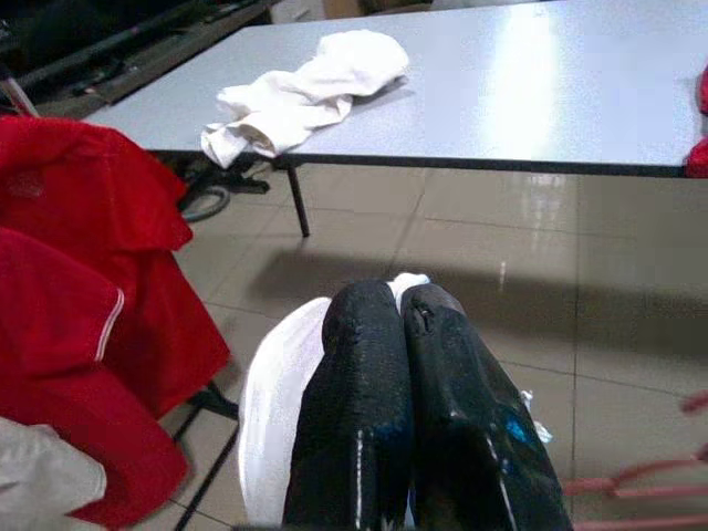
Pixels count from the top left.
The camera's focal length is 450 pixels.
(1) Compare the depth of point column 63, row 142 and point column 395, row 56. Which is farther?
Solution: point column 395, row 56
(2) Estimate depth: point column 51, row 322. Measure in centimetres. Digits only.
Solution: 55.6
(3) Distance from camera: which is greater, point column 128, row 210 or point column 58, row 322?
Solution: point column 128, row 210
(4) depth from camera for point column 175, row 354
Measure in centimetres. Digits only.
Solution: 83.2
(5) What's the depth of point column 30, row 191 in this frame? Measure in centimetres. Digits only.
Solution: 59.3
